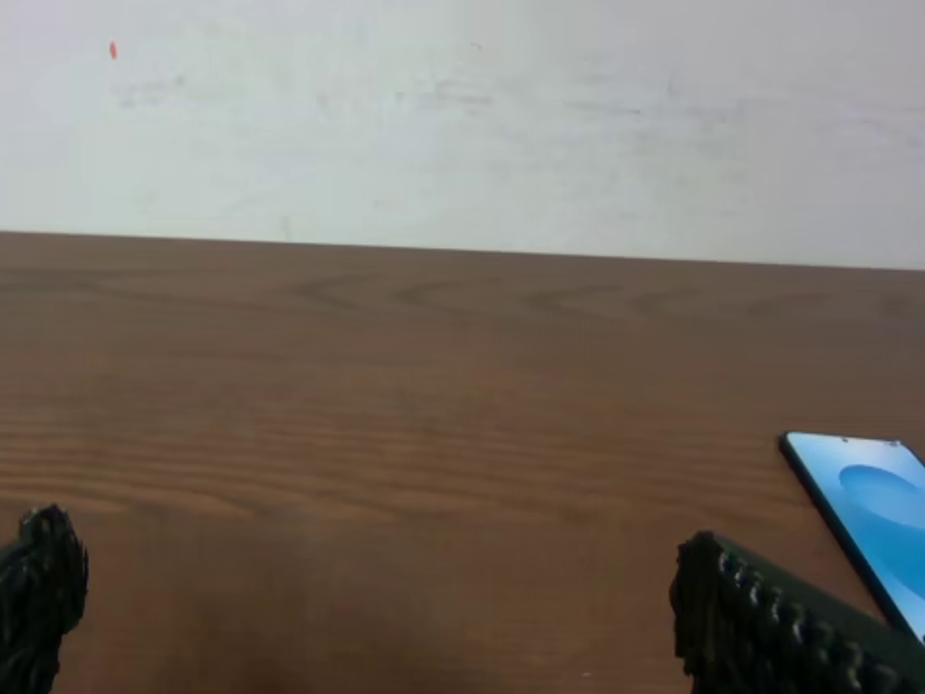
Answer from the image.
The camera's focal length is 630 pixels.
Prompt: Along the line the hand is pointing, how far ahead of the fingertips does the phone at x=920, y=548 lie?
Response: Estimated 6.4 inches.

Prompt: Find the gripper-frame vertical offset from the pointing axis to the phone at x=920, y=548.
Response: Shift 6.0 inches down.

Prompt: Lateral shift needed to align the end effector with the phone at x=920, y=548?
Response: 10.6 inches to the right or so.

